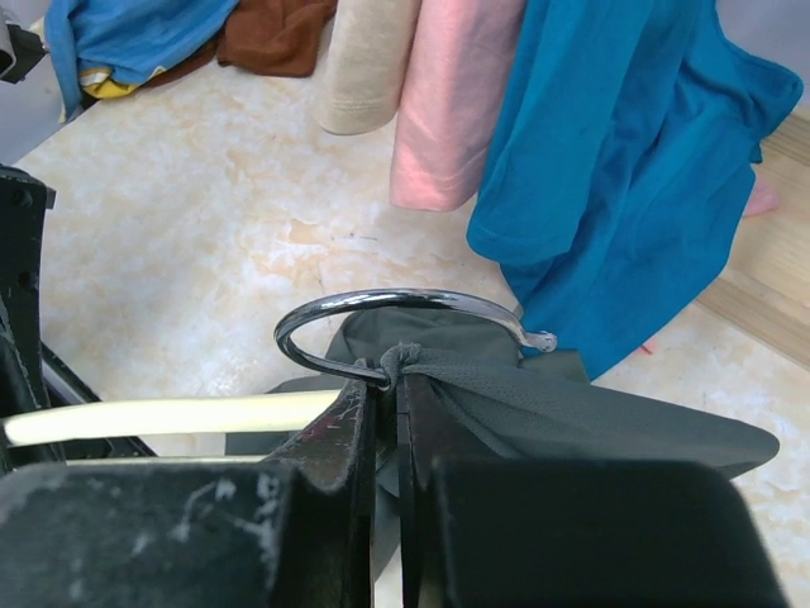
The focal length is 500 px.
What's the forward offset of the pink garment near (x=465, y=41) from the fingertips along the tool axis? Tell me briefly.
158 millimetres in the pointing direction.

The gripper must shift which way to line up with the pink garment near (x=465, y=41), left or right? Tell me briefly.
Right, no doubt.

